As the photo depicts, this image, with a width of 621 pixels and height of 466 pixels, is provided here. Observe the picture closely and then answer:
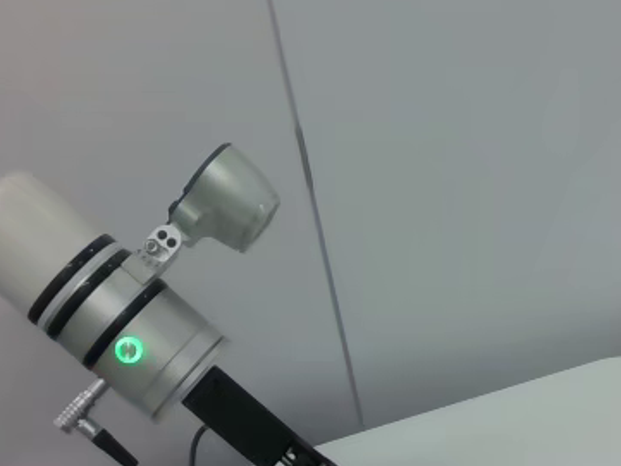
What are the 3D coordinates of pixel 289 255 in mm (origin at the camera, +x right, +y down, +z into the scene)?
(-16, 17, 796)

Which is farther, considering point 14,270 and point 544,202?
point 544,202

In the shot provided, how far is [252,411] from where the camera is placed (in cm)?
51.5

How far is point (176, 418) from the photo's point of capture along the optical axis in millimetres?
796

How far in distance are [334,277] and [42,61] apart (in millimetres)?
260

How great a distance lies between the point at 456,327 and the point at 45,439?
322 mm

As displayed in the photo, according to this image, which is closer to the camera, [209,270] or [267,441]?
[267,441]

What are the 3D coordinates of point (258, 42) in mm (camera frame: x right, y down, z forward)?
(-37, -137, 763)

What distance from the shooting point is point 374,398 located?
0.829 meters

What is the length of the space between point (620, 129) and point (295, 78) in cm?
26.5

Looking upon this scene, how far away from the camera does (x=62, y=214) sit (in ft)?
1.674

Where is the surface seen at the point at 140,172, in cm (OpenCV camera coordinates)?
(-12.2, -4.3, 76.6)

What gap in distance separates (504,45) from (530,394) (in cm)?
26.6

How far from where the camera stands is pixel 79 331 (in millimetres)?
495

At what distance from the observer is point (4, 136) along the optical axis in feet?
2.444

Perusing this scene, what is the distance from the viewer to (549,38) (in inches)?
31.41

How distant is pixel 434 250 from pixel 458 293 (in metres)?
0.042

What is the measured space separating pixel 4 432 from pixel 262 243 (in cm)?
22.8

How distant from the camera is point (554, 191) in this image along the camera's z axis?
823mm

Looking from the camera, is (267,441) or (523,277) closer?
(267,441)

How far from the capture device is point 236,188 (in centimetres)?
52.0
